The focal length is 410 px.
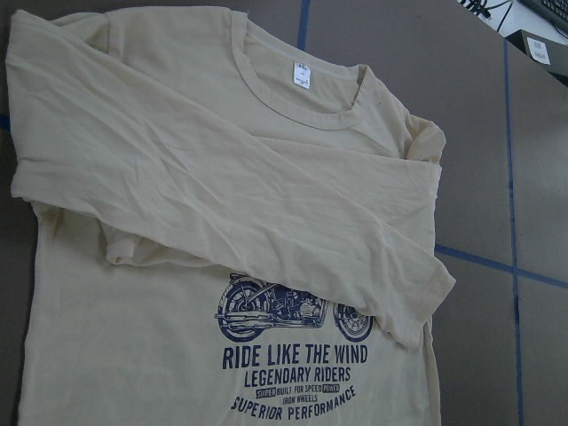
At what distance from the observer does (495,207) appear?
59.5 cm

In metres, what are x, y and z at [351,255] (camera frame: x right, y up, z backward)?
(0.067, -0.040, -0.412)

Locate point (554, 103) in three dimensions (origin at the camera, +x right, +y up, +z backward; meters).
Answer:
(0.506, 0.211, -0.771)

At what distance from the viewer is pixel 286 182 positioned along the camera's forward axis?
39.2 cm

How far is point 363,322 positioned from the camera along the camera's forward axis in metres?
0.418

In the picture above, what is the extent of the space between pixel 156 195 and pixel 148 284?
6.7 centimetres

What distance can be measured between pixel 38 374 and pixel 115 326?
0.053m

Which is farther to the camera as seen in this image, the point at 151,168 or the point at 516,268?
the point at 516,268

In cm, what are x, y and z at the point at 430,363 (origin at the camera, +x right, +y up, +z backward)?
(16.2, -16.4, -45.7)

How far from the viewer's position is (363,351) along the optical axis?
411 millimetres

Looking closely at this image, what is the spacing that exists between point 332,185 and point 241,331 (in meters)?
0.175

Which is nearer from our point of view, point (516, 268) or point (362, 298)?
point (362, 298)

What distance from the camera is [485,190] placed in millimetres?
588

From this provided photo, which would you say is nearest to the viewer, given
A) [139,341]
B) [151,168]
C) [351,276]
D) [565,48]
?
[139,341]

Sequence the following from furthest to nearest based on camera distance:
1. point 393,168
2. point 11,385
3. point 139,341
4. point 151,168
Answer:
point 393,168, point 151,168, point 139,341, point 11,385

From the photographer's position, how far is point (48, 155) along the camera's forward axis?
269 millimetres

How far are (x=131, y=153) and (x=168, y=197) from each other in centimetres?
4.2

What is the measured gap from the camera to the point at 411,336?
44.4 cm

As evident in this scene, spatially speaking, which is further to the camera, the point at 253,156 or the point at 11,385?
the point at 253,156

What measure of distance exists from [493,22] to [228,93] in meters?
0.775

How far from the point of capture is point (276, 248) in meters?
0.364

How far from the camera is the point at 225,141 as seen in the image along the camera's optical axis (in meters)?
0.368

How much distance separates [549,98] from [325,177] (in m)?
0.591
